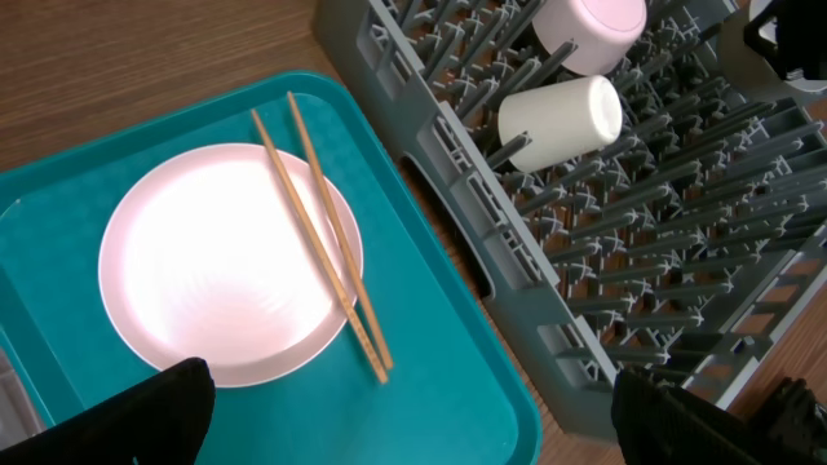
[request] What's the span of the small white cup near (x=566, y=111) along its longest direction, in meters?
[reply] about 0.101 meters
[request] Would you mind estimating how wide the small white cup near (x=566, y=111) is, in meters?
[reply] about 0.064 meters
